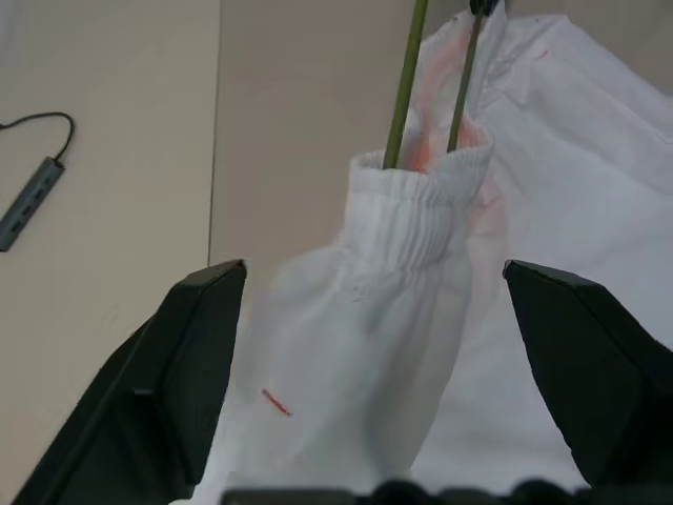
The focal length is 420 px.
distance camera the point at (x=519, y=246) 23.1cm
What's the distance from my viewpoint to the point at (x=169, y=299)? 7.5cm
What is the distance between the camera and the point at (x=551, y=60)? 26.7cm
